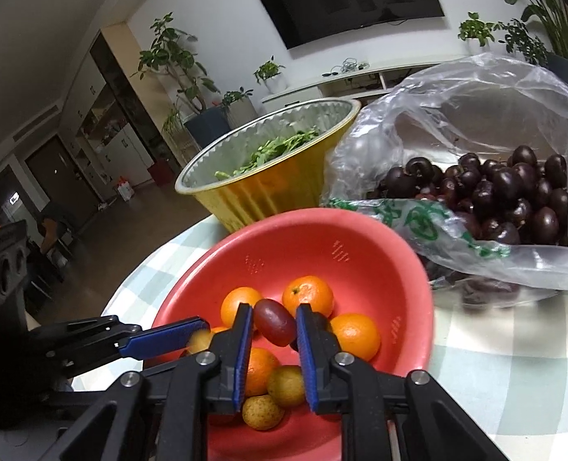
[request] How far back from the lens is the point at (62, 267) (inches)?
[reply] 107.2 in.
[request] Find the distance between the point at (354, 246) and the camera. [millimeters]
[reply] 178 mm.
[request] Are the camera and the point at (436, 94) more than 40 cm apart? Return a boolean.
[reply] False
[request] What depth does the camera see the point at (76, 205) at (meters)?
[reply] 3.753 m.
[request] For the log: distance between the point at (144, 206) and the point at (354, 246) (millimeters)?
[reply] 3005 mm.
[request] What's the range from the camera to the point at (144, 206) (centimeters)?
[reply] 264.5 cm.
